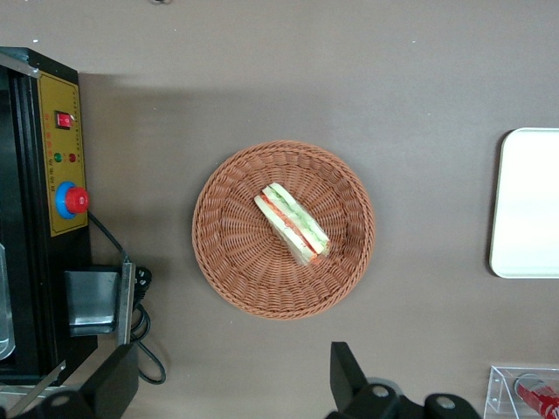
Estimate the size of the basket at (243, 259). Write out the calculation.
Real size ~ 29.1 cm
Edges: (192, 230), (374, 230)
Size in the image = 374 - 192 = 182 px
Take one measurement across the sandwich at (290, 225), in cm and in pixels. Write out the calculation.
Real size ~ 5.4 cm
Edges: (279, 234), (308, 213)
Size in the image = sqrt((308 - 279)**2 + (234 - 213)**2) = 36 px
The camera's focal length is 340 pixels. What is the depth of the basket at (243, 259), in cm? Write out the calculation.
Depth = focal length * real size / size in the image = 340 * 29.1 / 182 = 54.4 cm
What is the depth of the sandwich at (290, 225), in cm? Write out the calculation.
Depth = focal length * real size / size in the image = 340 * 5.4 / 36 = 51.0 cm
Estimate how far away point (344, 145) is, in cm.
57.8
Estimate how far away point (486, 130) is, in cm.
57.7
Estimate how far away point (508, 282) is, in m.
0.616
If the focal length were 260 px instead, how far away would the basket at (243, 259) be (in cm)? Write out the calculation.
Depth = focal length * real size / size in the image = 260 * 29.1 / 182 = 41.6 cm
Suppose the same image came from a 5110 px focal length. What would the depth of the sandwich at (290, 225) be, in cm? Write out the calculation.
Depth = focal length * real size / size in the image = 5110 * 5.4 / 36 = 766.5 cm
